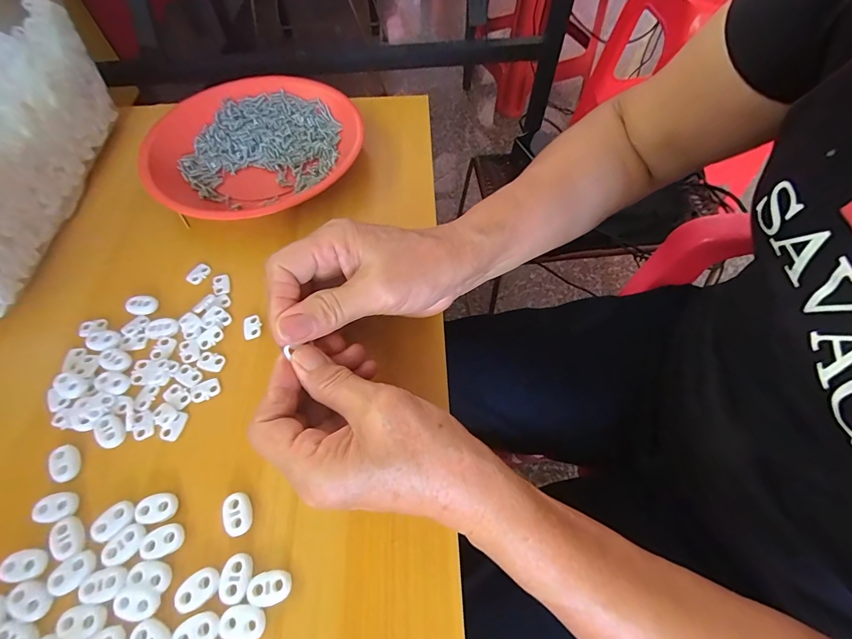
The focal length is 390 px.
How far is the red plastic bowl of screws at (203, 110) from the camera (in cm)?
36.6
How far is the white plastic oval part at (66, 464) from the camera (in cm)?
23.9
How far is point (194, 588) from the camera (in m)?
0.203
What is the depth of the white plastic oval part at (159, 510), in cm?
22.7
